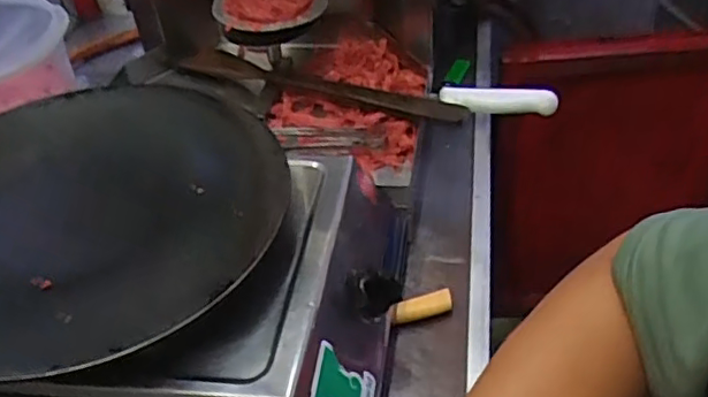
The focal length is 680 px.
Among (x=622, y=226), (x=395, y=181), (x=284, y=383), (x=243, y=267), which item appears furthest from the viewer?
(x=622, y=226)

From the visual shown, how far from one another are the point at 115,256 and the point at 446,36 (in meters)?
0.769

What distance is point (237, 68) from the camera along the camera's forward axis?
0.944m

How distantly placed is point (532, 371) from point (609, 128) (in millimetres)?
1236

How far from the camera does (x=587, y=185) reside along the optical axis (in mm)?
1682

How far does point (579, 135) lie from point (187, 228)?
1166mm

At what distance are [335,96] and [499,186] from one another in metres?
0.805

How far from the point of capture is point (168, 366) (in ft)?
1.565

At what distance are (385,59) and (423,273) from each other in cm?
34.2

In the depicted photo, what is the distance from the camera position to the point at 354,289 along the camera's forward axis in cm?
56.6

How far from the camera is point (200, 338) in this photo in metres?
0.490

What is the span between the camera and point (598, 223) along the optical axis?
183.5 cm

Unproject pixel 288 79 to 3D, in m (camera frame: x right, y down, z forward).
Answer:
(-0.083, -0.150, 0.886)

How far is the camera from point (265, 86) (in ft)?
2.992

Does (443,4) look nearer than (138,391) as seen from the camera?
No

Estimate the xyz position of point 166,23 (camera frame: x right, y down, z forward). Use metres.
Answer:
(-0.250, -0.232, 0.942)

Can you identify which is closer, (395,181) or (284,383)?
(284,383)

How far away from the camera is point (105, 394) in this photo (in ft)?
1.561

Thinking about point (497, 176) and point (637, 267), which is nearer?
point (637, 267)

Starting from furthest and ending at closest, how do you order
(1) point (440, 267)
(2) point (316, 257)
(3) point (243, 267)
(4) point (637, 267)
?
(1) point (440, 267) → (2) point (316, 257) → (3) point (243, 267) → (4) point (637, 267)

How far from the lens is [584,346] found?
1.344 feet

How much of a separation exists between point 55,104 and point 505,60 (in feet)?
2.216

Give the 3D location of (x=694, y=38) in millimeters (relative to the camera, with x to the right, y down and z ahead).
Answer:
(557, -259, 1116)
